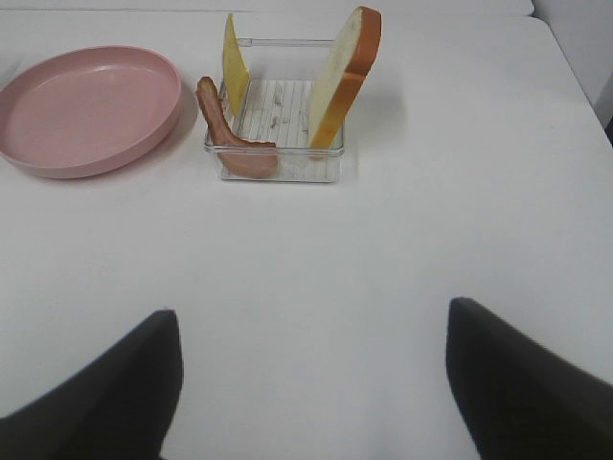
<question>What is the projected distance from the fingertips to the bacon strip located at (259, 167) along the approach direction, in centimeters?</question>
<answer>35.1 centimeters</answer>
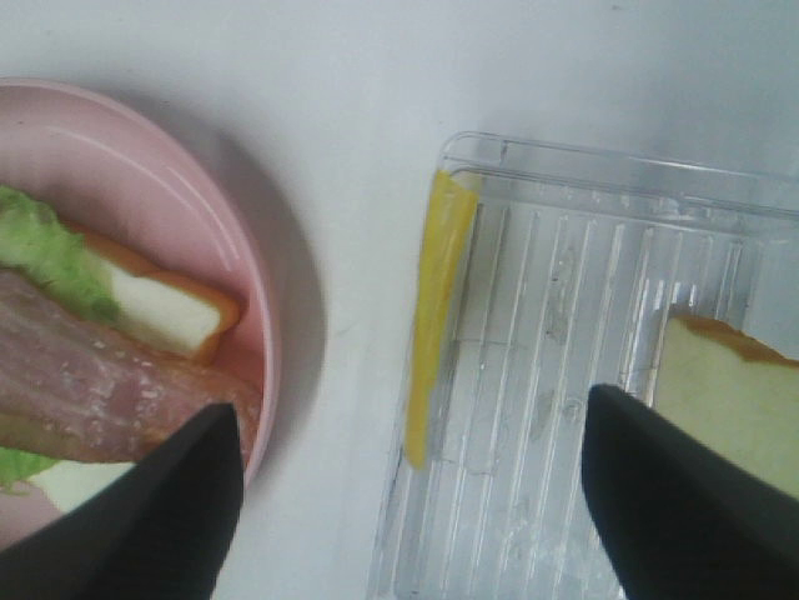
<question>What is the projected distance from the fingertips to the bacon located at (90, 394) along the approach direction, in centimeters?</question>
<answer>10.2 centimeters</answer>
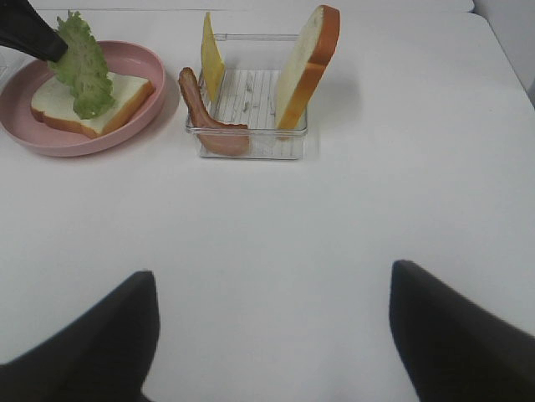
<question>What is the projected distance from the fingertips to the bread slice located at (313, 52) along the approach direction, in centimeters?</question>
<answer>33.2 centimeters</answer>
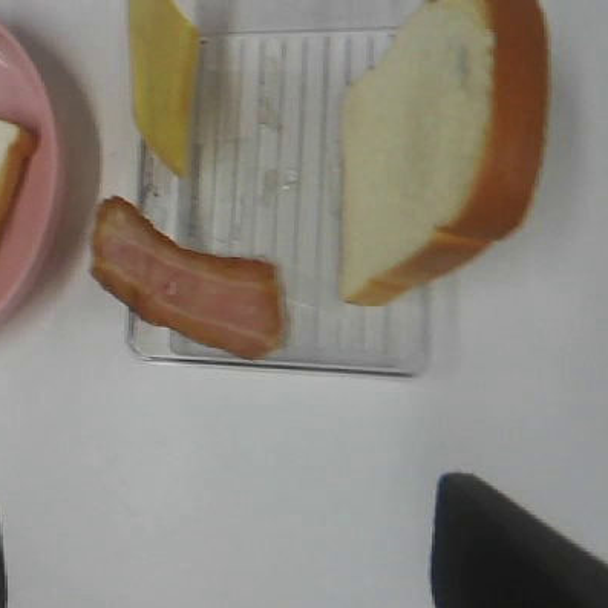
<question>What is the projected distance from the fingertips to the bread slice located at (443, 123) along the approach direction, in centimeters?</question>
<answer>18.0 centimeters</answer>
